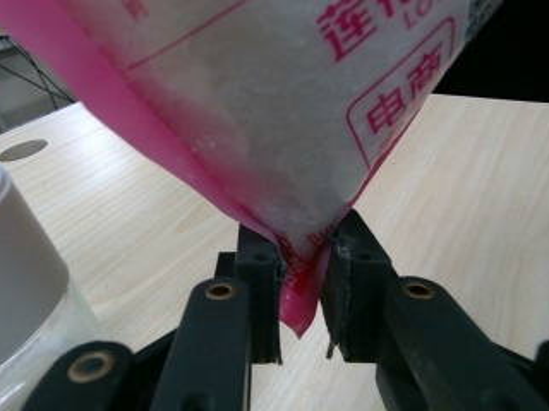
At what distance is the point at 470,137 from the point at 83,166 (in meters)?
0.33

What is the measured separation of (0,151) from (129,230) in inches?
10.18

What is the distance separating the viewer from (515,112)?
31.8cm

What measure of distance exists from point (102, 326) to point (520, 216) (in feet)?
0.76

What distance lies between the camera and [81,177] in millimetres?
319

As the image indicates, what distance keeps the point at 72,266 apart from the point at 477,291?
0.22m

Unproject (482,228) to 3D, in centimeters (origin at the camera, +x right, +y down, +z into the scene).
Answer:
(11.5, 1.3, 20.8)

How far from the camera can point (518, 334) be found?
0.507 ft

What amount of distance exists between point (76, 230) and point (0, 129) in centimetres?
152.0

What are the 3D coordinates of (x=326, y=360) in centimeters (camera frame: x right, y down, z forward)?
(2.2, 6.4, 15.5)

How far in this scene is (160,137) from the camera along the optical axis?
0.07 meters

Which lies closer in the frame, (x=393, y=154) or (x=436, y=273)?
(x=436, y=273)

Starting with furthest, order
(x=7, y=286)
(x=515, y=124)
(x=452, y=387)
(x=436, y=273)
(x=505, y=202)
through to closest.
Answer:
(x=515, y=124) → (x=505, y=202) → (x=436, y=273) → (x=7, y=286) → (x=452, y=387)

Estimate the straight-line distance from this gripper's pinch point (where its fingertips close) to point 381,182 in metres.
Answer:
0.16

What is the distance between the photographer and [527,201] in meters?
0.22

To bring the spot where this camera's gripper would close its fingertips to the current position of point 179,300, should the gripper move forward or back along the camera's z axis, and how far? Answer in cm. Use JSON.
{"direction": "forward", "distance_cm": 7.7}

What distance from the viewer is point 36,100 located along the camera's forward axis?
4.792ft

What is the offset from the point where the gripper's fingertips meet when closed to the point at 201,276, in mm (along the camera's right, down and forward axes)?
(-47, 31, 88)

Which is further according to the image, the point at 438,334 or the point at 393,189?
the point at 393,189

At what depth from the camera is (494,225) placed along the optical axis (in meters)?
0.21

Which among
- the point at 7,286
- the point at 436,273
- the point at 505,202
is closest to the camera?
the point at 7,286

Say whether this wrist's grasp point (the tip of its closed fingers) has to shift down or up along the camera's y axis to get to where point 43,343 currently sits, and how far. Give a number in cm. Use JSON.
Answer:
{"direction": "down", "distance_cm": 3.0}

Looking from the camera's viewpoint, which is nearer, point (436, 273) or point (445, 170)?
point (436, 273)

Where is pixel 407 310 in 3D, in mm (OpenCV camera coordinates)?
(23, 19, 66)

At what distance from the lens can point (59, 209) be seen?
10.91 inches

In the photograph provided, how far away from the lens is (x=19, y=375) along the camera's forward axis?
0.09 meters

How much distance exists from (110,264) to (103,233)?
0.04 m
